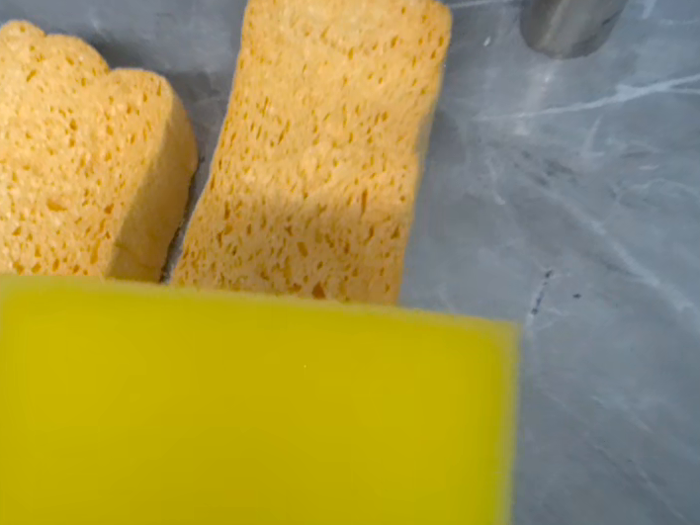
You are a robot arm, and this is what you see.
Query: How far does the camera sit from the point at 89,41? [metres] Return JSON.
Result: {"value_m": 0.215}
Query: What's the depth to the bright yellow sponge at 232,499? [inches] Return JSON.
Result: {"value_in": 3.2}
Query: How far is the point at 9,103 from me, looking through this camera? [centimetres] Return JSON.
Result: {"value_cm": 16.9}
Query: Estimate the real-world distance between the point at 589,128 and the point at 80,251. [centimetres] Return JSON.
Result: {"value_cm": 14.8}
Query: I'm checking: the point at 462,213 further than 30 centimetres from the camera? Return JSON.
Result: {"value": false}
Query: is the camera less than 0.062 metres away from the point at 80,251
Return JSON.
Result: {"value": false}
